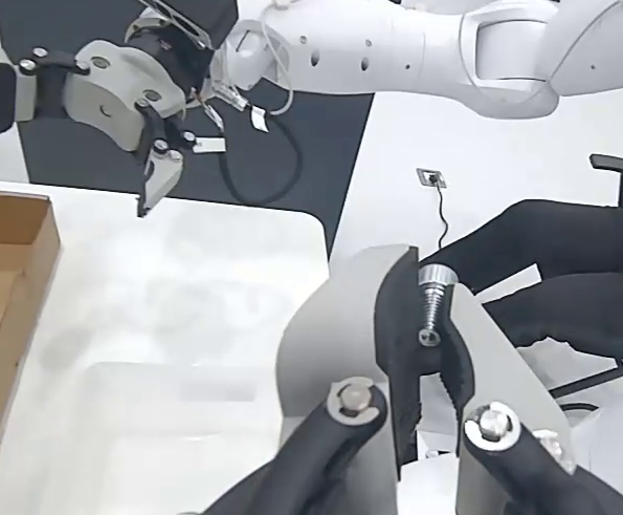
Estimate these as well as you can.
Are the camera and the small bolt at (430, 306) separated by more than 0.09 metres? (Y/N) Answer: Y
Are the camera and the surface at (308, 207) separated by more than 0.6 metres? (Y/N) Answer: Y
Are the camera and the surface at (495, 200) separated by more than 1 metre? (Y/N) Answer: Y
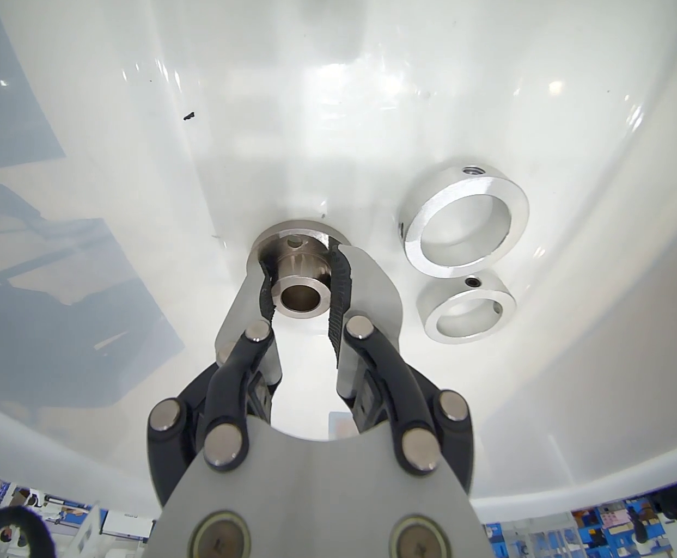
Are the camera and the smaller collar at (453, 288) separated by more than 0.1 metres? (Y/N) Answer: Y
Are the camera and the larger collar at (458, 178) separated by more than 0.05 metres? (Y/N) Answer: Y
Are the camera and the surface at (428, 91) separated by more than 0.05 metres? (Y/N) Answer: Y
